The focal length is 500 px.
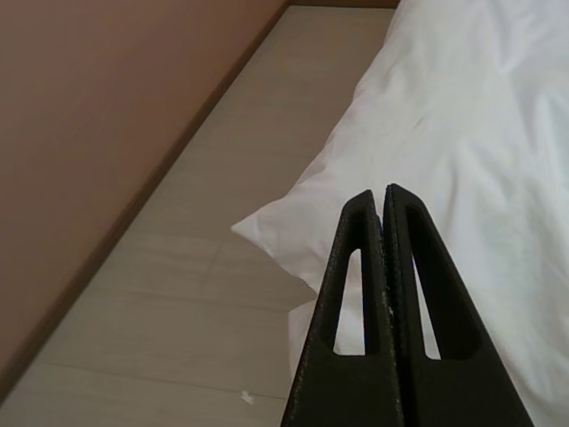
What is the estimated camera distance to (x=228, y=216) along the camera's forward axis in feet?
4.363

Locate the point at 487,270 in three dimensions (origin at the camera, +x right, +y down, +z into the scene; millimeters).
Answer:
(175, 48, 407)

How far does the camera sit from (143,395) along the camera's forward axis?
3.139ft

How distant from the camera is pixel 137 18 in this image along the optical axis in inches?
52.84

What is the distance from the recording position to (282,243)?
531mm

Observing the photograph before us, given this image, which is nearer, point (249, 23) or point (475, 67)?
point (475, 67)

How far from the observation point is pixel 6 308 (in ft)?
3.286

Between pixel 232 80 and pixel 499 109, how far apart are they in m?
1.561

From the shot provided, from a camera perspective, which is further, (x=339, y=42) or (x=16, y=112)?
(x=339, y=42)

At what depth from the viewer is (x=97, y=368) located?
101.7 cm

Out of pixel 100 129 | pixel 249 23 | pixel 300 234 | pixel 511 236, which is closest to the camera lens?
pixel 511 236

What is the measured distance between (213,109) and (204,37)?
0.765 ft

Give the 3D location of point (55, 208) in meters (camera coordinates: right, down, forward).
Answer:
(-0.477, -0.009, 1.110)

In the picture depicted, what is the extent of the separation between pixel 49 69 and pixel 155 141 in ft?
1.358

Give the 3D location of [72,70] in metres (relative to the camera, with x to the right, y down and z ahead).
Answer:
(-0.450, -0.308, 1.132)

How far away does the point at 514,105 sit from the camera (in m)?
0.460

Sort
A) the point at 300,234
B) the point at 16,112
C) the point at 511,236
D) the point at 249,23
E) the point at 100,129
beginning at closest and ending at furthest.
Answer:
the point at 511,236 → the point at 300,234 → the point at 16,112 → the point at 100,129 → the point at 249,23

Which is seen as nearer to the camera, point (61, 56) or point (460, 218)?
point (460, 218)

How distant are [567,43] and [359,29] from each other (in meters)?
1.772

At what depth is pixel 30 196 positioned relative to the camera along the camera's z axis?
40.99 inches

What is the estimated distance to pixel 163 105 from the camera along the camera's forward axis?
1483 mm

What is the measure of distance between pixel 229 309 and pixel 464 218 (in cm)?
76.0

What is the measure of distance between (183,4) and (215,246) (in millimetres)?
793
